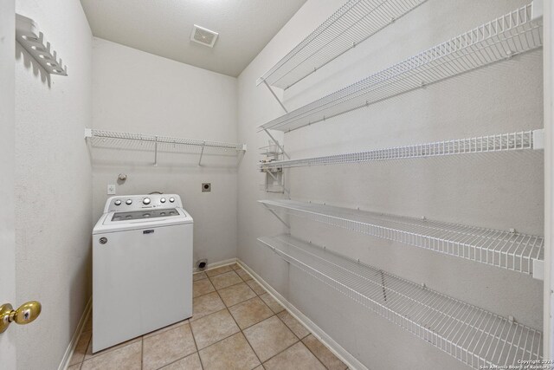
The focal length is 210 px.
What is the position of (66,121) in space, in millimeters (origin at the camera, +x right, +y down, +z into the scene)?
(-1397, -419, 1363)

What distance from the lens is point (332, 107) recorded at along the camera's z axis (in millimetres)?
1352

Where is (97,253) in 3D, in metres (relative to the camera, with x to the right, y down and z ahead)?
(-1.24, 0.47, 1.42)

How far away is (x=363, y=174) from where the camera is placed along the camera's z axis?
126 cm

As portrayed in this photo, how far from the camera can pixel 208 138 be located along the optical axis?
2688 mm

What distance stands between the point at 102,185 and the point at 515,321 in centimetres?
305

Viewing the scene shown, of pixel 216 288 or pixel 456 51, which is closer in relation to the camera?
pixel 456 51

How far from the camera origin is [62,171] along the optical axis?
1309 mm

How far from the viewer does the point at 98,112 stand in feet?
6.86

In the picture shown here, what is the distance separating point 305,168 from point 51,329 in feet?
6.08

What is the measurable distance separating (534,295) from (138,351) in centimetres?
220

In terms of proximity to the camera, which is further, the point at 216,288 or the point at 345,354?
the point at 216,288

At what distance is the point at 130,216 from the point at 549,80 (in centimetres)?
244

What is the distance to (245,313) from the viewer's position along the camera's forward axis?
6.15 ft

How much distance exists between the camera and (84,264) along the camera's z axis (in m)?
1.82

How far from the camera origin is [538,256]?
59cm

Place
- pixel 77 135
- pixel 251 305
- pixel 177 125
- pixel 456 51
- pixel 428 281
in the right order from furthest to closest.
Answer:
pixel 177 125, pixel 251 305, pixel 77 135, pixel 428 281, pixel 456 51

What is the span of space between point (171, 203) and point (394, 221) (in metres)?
2.11

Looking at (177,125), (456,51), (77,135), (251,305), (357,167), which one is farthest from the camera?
(177,125)

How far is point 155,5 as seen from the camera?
170 centimetres

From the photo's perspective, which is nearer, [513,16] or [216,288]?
[513,16]

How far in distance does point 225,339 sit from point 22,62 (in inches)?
78.5

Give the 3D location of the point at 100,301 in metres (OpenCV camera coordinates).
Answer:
(-1.24, 0.82, 1.45)
